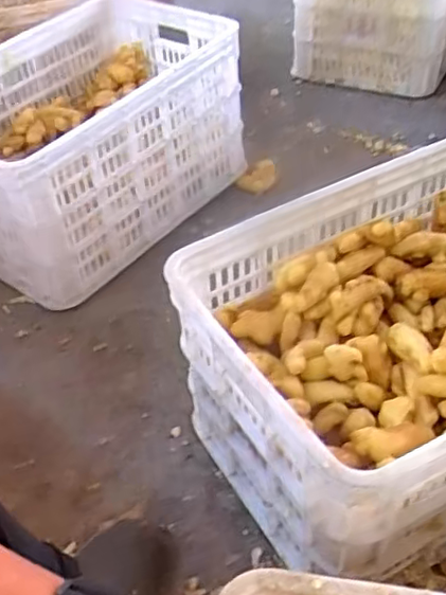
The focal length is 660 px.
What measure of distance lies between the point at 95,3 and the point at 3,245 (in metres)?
0.537

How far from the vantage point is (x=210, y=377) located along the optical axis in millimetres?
755

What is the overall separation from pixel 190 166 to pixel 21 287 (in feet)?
1.227

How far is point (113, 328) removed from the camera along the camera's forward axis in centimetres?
107.3

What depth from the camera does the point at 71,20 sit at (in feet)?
4.203

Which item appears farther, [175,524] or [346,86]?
[346,86]

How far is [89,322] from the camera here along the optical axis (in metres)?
1.088

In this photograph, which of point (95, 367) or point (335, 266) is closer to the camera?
point (335, 266)

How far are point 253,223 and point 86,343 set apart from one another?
16.23 inches

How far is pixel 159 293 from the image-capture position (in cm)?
110.2

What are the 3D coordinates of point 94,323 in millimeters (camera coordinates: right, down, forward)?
(-212, 43, 1086)

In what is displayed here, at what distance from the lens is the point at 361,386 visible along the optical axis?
2.400ft

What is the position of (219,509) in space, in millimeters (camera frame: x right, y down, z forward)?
(-4, 271, 832)

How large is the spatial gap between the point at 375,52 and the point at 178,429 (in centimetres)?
102.5

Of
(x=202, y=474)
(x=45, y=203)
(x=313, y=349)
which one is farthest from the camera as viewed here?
(x=45, y=203)

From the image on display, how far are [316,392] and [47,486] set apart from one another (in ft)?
1.271

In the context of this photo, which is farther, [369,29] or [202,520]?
[369,29]

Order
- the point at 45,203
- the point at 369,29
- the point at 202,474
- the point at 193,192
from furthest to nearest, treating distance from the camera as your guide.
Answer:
the point at 369,29
the point at 193,192
the point at 45,203
the point at 202,474

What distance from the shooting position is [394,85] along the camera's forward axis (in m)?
1.536

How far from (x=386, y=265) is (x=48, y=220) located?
50.2 cm

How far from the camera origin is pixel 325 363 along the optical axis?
0.741 meters

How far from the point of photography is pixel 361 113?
1576 mm

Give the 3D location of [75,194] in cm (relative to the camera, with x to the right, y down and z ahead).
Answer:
(-22.7, -15.9, 102.0)
